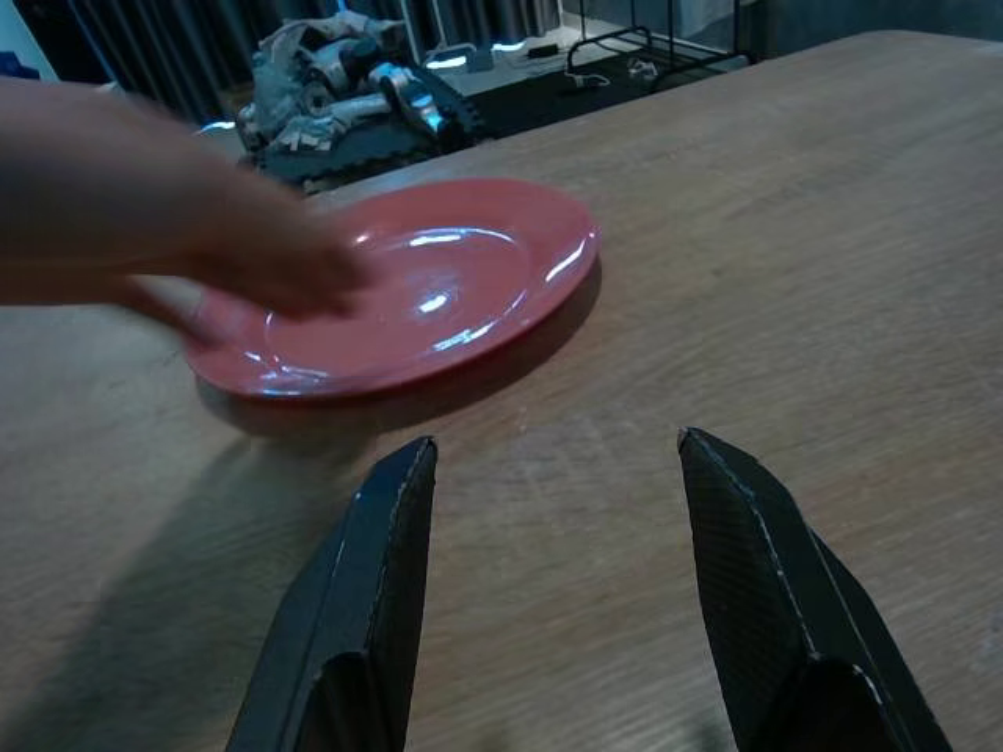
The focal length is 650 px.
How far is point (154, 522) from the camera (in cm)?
23.8
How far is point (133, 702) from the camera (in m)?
0.18
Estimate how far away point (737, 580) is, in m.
0.08
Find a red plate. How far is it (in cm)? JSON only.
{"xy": [456, 306], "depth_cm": 32.1}
